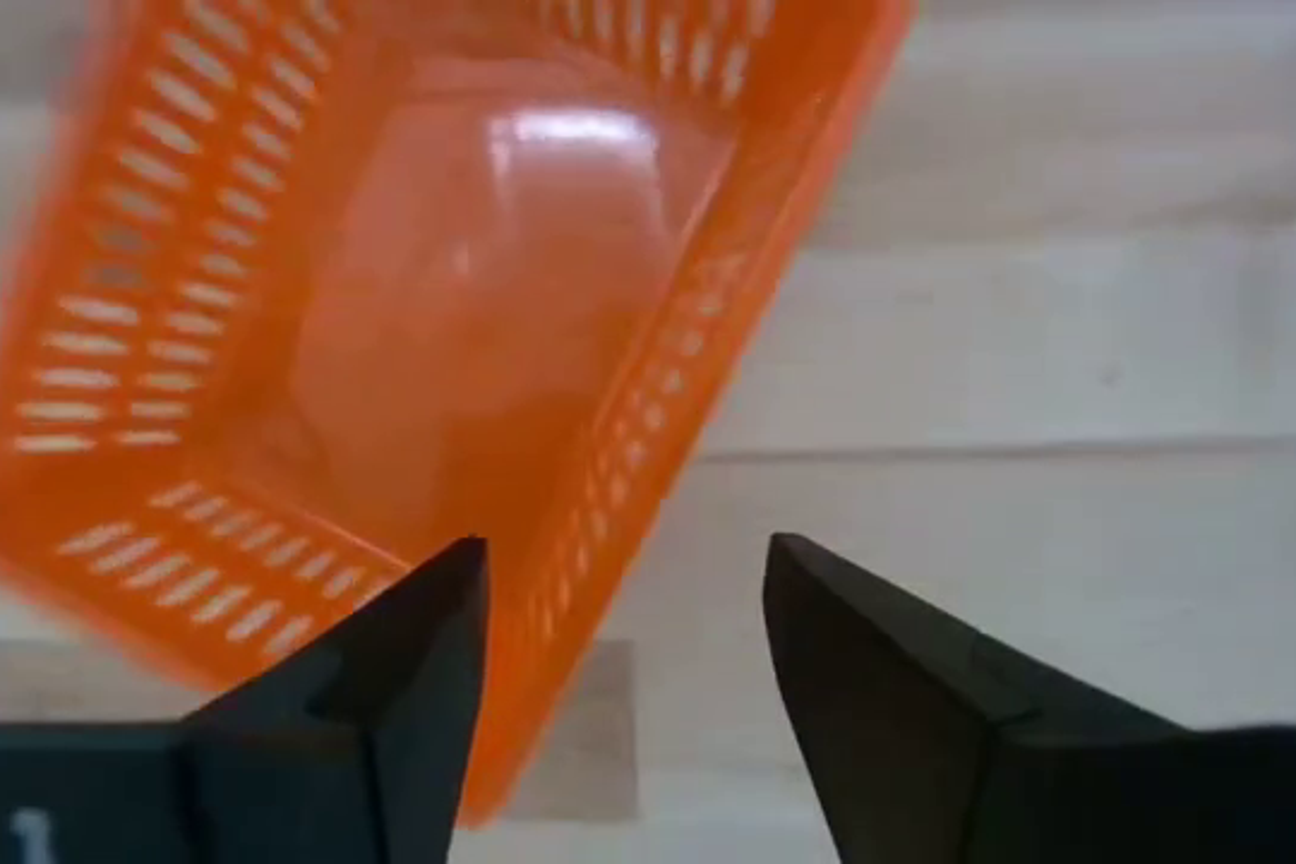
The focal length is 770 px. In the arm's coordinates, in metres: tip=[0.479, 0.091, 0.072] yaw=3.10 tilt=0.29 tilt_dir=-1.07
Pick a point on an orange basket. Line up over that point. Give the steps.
Orange basket: at (426, 217)
Going straight down, the gripper lands at: (647, 479)
Gap right in the image: about -0.052 m
Gap up in the image: about 0.060 m
Image right, in the arm's axes = (cos(yaw), sin(yaw)) = (cos(3.10), sin(3.10)) = (-0.999, 0.042)
Image up, in the arm's axes = (-sin(yaw), cos(yaw)) = (-0.042, -0.999)
Move = gap right * image right + gap up * image up = -0.052 * (-0.999, 0.042) + 0.060 * (-0.042, -0.999) = (0.049, -0.062) m
Target = tip + move = (0.479, 0.091) + (0.049, -0.062) = (0.528, 0.029) m
Length of the move = sqrt(0.049^2 + (-0.062)^2) = 0.079 m
Lined up before the move (within 0.02 m)? 0.079 >= 0.02, so no
